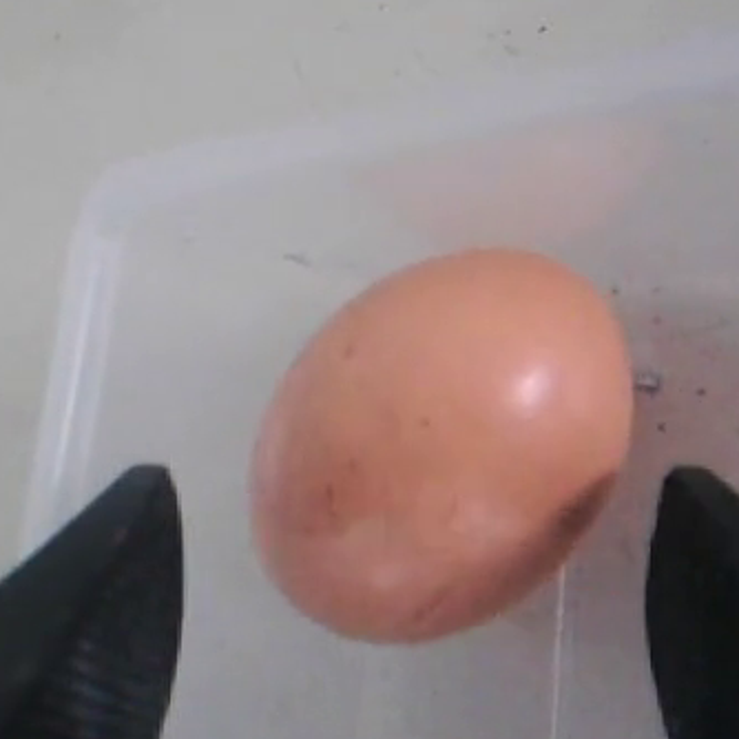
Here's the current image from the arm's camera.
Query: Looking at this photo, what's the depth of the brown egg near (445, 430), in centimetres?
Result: approx. 12.1 cm
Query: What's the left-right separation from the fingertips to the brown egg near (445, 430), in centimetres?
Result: 0.3 cm right
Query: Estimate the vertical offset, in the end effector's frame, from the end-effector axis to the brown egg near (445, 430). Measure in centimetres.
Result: 1.1 cm up
